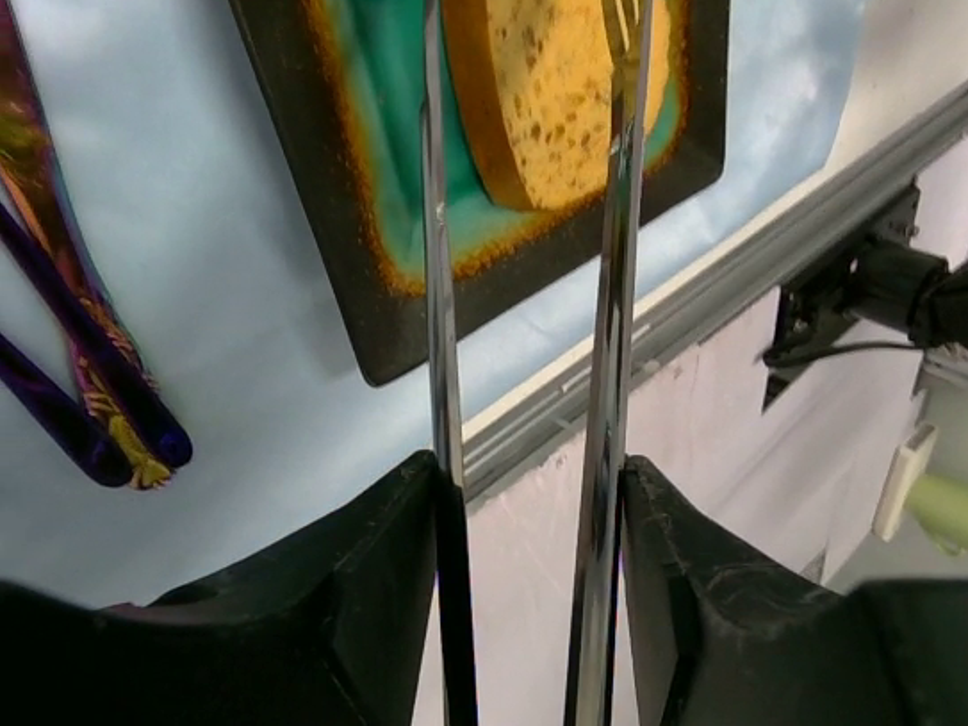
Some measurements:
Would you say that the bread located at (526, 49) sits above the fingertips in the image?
yes
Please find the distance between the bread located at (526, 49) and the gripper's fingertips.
5.6 in
